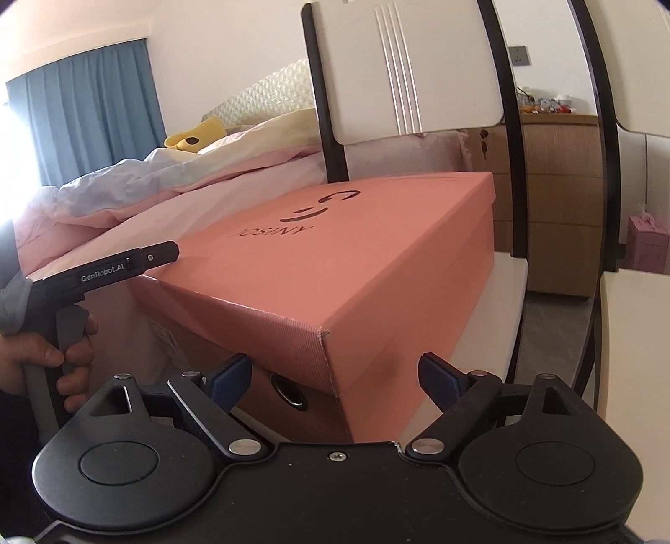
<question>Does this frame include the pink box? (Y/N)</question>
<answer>Y</answer>
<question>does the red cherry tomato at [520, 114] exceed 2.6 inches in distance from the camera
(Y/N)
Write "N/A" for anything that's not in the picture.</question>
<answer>N/A</answer>
